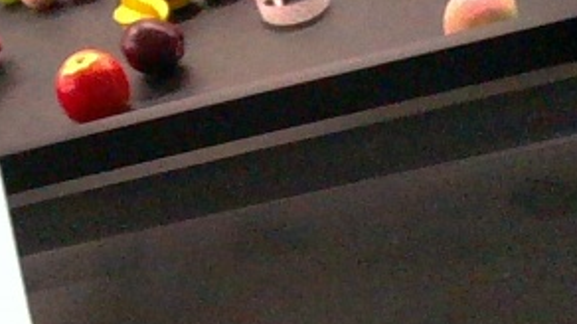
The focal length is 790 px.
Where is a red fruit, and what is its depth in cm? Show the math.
Pixel: (93, 89)
Endpoints: (58, 94), (124, 74)
Size in the image = sqrt((124 - 58)^2 + (94 - 74)^2) = 69 px
Real size ≈ 8.9 cm
Distance = focal length * real size / size in the image = 790 * 8.9 / 69 = 101.9 cm
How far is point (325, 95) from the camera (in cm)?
84.6
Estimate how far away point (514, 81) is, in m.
0.750
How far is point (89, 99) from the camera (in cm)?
100.6
